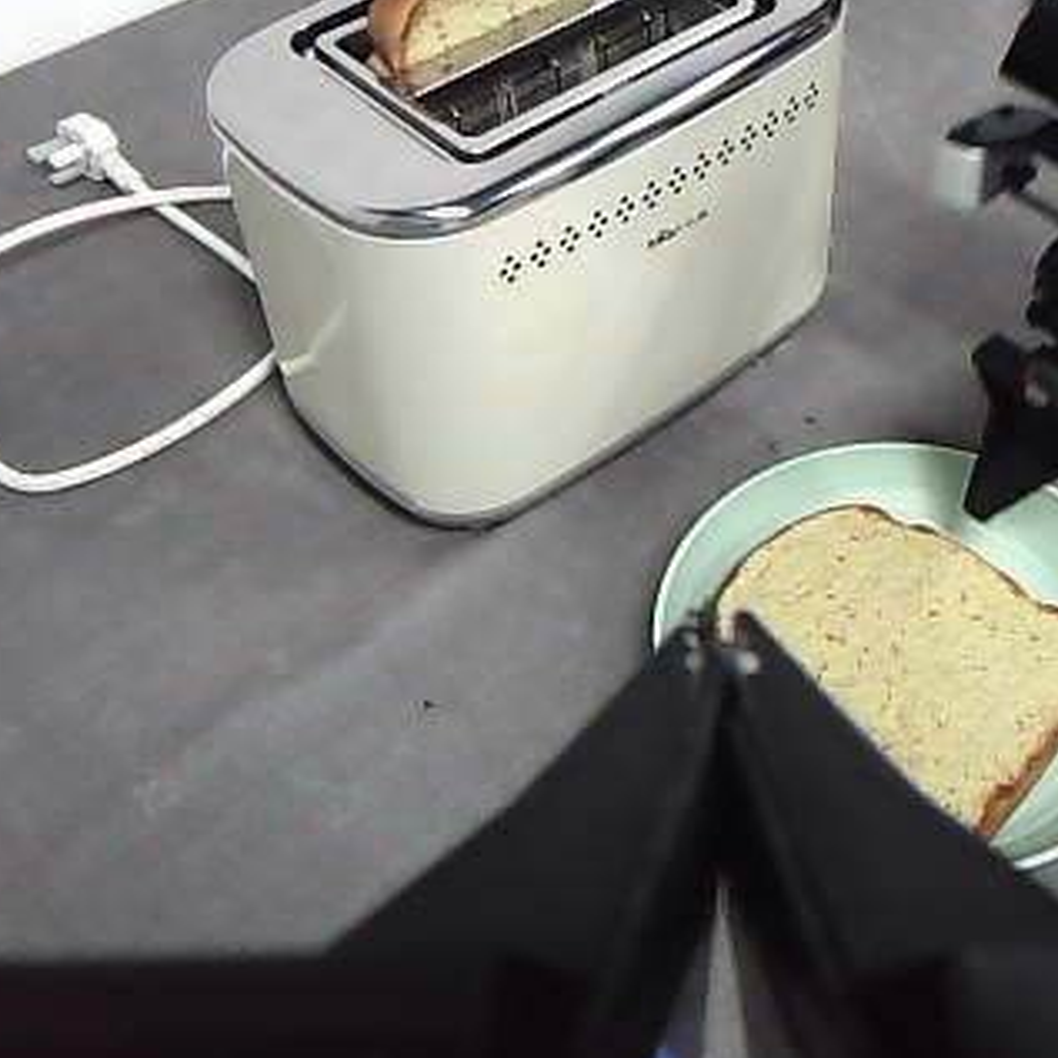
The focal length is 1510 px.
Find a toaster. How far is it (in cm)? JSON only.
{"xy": [512, 261], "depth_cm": 54.4}
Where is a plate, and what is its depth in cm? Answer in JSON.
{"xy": [1046, 539], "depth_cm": 62.7}
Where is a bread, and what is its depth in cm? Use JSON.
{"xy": [972, 679], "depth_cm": 58.1}
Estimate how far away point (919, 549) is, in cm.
62.4
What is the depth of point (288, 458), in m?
0.681
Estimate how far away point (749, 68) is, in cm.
58.2
